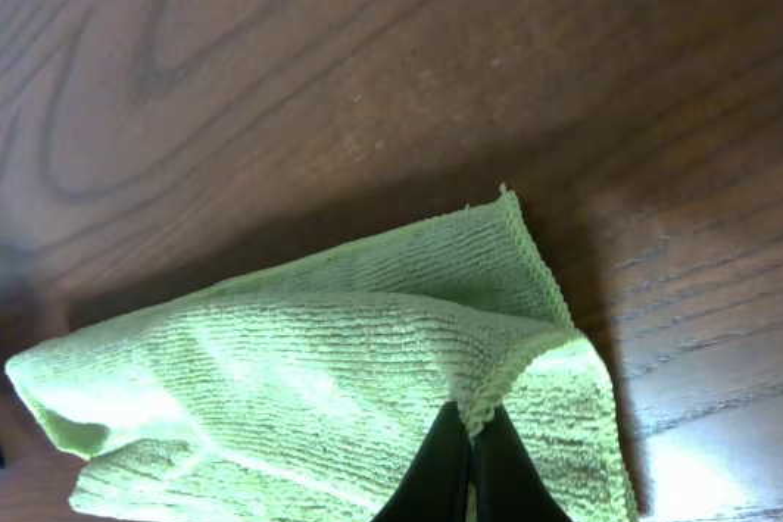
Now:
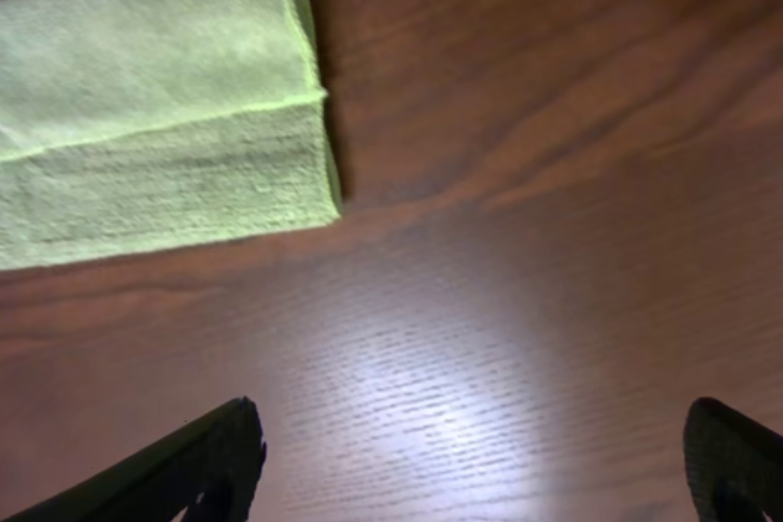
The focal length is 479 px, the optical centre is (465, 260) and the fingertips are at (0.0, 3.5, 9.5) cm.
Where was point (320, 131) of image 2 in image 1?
[613, 443]
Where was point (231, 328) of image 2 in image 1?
out of view
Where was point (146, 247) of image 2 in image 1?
out of view
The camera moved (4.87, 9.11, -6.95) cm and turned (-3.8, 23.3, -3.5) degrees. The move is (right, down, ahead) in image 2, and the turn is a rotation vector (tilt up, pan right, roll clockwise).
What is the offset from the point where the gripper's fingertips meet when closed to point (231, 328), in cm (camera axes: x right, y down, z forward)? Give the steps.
Same point in image 1: out of view, so can't triangulate
Estimated depth ≈ 24.9 cm
Right of the camera = (x - centre x) × depth / focal length = (231 - 465) × 24.9 / 479 = -12.2 cm
Down from the camera = (y - centre y) × depth / focal length = (328 - 260) × 24.9 / 479 = 3.5 cm
Offset = (right, down, depth) - fingertips = (-12.2, 3.5, 24.9) - (0.0, 3.5, 9.5) = (-12.2, 0.0, 15.4) cm
Would closing now pinch that exact spot? no
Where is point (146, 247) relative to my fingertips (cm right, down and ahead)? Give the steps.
Same point in image 1: out of view, so can't triangulate
Estimated depth ≈ 23.9 cm
Right of the camera ≈ -16.1 cm
Down from the camera ≈ -0.7 cm
Offset = (right, down, depth) - fingertips = (-16.1, -0.7, 23.9) - (0.0, 3.5, 9.5) = (-16.1, -4.2, 14.4) cm
Would closing now pinch that exact spot? no
